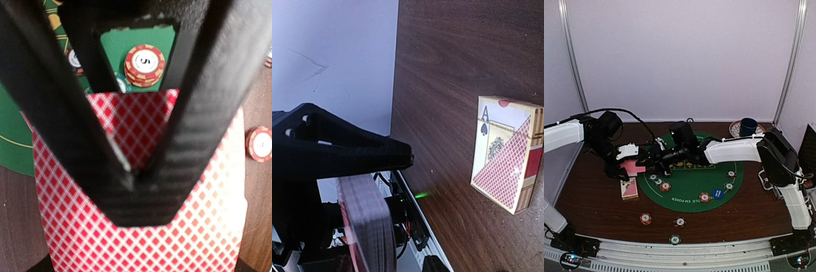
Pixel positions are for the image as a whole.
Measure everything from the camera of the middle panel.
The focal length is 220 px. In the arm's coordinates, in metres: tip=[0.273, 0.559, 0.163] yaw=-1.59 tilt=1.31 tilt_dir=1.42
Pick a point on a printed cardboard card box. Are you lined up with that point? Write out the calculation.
Printed cardboard card box: pixel (507, 153)
Spot straight below the gripper: (387, 266)
Error right in the image ≈ -0.050 m, after correcting for the viewing angle (in raw pixels, the point is right of the landing spot)
Error up in the image ≈ 0.030 m
Image right, in the arm's axes = (cos(yaw), sin(yaw)) = (cos(-1.59), sin(-1.59)) = (-0.019, -1.000)
Image up, in the arm's axes = (-sin(yaw), cos(yaw)) = (1.000, -0.019)
Move = error right · image right + error up · image up = -0.050 · (-0.019, -1.000) + 0.030 · (1.000, -0.019) = (0.031, 0.049) m
Goal = tip + move = (0.273, 0.559) + (0.031, 0.049) = (0.304, 0.608) m
Distance to move = √(0.031² + 0.049²) = 0.058 m
Lined up (within 0.02 m)? 0.058 ≥ 0.02, so no
